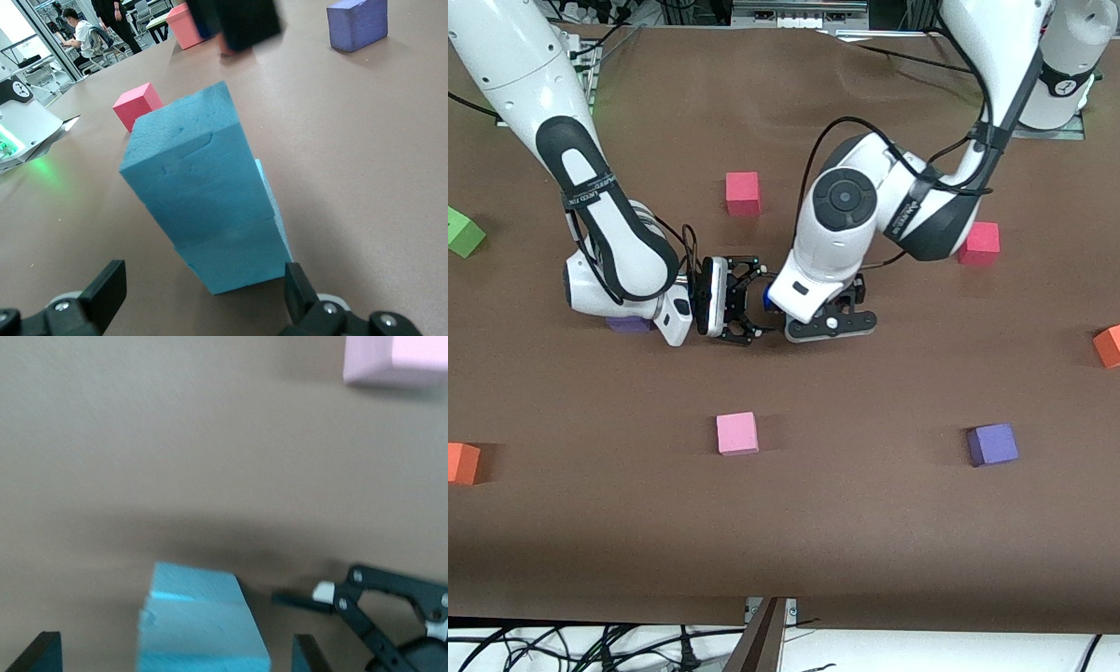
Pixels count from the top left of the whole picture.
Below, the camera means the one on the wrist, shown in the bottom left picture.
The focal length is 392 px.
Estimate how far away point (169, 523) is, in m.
0.283
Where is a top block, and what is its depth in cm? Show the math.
Pixel: (198, 653)
Opposite edges: (137, 647), (267, 653)
Size in the image = sqrt((267 - 137)^2 + (653 - 647)^2) = 130 px
True size ≈ 5.8 cm
Distance = focal length * true size / size in the image = 392 * 5.8 / 130 = 17.5 cm
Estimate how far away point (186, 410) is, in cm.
27.2
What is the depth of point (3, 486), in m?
0.269
